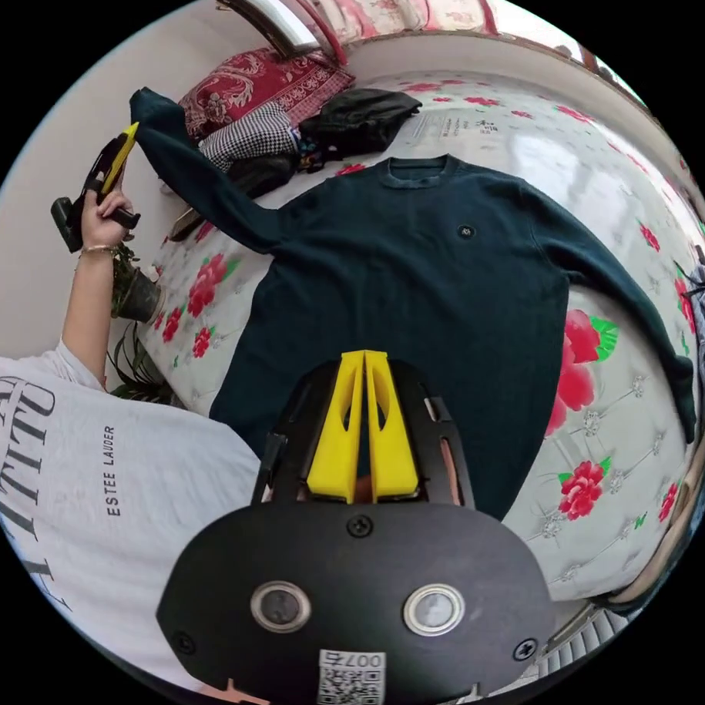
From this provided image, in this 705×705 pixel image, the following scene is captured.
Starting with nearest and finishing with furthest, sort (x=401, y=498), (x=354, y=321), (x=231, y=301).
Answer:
1. (x=401, y=498)
2. (x=354, y=321)
3. (x=231, y=301)

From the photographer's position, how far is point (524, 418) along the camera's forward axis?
0.229 m

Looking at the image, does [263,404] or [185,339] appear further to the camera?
[185,339]

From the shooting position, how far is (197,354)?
21.04 inches

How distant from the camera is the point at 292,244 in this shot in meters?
0.450

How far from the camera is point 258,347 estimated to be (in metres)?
0.424

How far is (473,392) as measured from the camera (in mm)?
262

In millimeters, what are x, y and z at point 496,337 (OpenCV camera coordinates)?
(204, -22, 268)

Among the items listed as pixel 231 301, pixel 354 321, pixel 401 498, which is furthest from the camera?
pixel 231 301

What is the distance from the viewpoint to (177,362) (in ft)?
1.893

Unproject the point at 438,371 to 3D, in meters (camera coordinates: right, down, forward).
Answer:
(0.117, 0.026, 0.282)

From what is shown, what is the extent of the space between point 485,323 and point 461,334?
0.041 metres

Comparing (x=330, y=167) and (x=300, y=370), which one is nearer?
(x=300, y=370)

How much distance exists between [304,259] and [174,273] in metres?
0.875

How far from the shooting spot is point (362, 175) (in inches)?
17.87

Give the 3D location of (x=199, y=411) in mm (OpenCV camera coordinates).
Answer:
(-401, 150, 472)

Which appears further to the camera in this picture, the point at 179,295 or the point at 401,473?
the point at 179,295

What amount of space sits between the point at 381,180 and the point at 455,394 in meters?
0.499

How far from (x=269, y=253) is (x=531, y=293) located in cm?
54.2

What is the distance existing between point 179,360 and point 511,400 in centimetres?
85.2

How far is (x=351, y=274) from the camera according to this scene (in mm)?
378

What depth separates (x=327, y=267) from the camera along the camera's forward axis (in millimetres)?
402

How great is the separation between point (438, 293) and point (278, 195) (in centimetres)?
64.9
